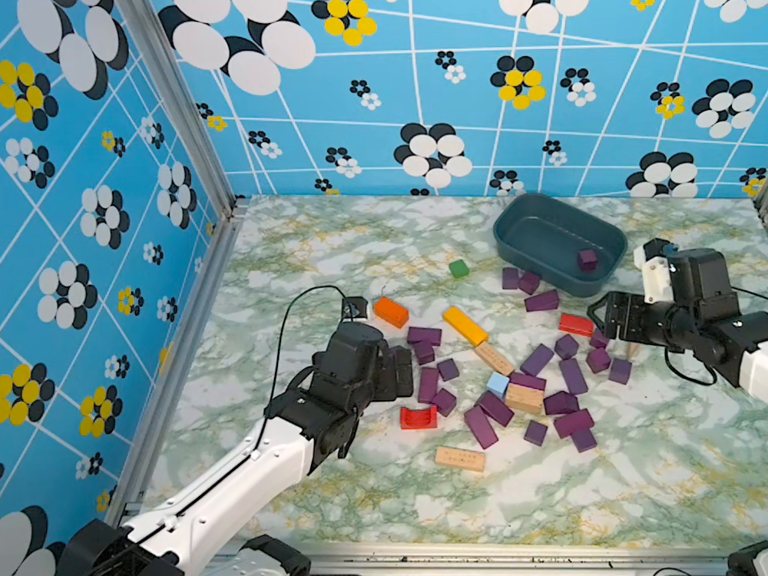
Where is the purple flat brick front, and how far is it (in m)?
(565, 424), 0.917 m
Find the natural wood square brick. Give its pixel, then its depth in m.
(518, 398), 0.918 m
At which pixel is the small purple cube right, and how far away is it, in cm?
(583, 439), 89.4 cm
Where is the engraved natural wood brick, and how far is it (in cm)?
(491, 357), 97.6 cm
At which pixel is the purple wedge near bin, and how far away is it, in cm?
(548, 299), 107.1 cm
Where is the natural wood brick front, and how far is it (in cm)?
(451, 456), 87.1 cm
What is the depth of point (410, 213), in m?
1.211
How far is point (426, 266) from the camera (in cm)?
112.3
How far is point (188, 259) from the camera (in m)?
1.143
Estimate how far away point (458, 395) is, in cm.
94.4
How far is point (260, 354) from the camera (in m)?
1.004
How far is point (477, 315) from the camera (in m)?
1.051
